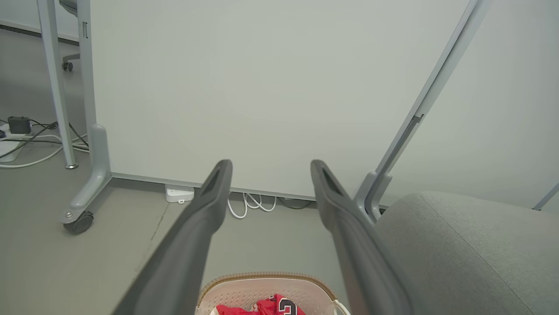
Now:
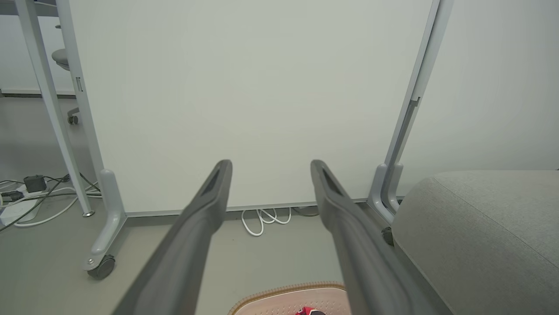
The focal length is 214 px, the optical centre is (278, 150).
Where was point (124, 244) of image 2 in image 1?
[104, 203]
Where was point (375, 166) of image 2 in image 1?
[366, 172]
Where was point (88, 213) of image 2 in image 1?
[71, 166]
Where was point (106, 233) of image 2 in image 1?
[88, 189]
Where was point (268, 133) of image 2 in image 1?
[270, 120]
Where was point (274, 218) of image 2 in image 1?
[259, 204]
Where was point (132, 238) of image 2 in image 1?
[113, 199]
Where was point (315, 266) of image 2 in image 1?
[290, 257]
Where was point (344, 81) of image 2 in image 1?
[355, 83]
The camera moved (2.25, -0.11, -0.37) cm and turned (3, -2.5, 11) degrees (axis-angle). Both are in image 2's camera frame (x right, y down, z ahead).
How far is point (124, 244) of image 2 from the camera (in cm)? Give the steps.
Same point in image 1: (104, 203)
Lens distortion: small
With the camera's turn undone = (104, 203) rotated by (-3, 2.5, -11) degrees = (130, 244)
Disparity in x = 130 - 124 = 6 px, too small to triangulate
Depth by eye ~ 67.8 cm
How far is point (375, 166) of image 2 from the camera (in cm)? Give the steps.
Same point in image 1: (366, 172)
Lens distortion: small
With the camera's turn undone = (366, 172) rotated by (-3, 2.5, -11) degrees = (381, 165)
Disparity in x = 381 - 375 = 6 px, too small to triangulate
Depth by eye ~ 82.7 cm
